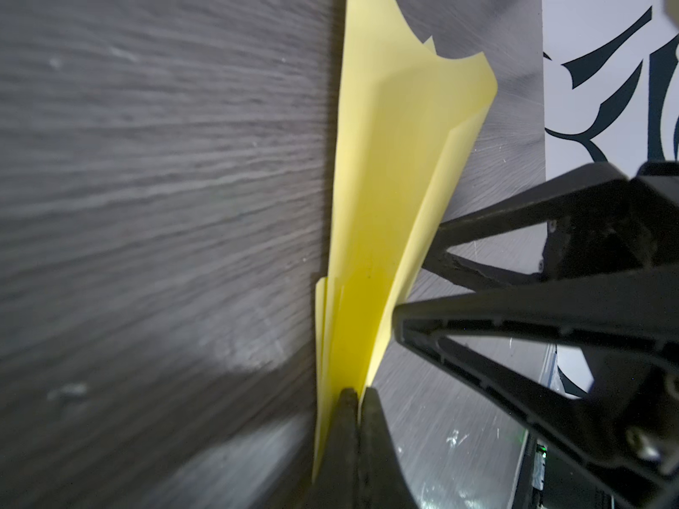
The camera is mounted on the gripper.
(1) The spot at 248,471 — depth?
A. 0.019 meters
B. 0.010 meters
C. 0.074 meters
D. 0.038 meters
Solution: C
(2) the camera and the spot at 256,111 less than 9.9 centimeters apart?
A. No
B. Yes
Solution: B
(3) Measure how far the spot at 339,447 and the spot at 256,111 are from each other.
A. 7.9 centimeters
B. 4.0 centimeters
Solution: A
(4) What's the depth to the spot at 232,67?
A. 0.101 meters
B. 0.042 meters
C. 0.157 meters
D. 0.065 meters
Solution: D
